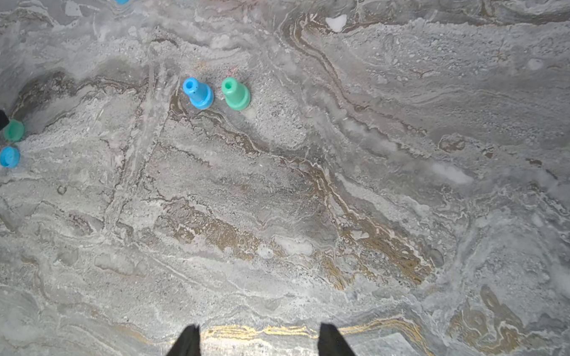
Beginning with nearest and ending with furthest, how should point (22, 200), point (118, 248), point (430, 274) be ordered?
point (430, 274) < point (118, 248) < point (22, 200)

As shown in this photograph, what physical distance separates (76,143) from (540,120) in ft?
1.600

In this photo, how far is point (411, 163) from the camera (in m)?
0.274

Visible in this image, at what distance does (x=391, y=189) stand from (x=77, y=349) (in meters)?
0.375

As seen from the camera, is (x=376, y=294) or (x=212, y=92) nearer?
(x=376, y=294)

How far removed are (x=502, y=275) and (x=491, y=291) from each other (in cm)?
1.5

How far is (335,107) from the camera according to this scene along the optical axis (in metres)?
0.292

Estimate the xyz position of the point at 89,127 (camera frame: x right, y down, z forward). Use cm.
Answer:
(-24.5, -5.9, 33.7)

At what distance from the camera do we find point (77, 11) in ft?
1.200

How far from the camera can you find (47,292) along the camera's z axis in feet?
1.031

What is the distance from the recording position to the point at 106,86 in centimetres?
34.1

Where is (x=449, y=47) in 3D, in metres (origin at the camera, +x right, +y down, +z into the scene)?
(0.155, -0.115, 0.283)

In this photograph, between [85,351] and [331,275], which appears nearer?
[331,275]

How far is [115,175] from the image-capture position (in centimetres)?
32.2

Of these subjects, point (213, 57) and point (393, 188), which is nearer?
point (393, 188)

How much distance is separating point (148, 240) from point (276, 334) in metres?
0.166

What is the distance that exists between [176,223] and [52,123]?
221mm

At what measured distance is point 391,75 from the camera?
28.8cm

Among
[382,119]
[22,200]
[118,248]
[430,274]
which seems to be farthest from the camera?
[22,200]

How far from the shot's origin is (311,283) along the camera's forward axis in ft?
0.894

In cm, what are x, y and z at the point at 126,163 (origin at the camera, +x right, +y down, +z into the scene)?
(-18.8, -1.6, 32.1)

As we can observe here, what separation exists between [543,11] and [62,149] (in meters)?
0.529

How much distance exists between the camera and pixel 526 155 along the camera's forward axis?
261 mm
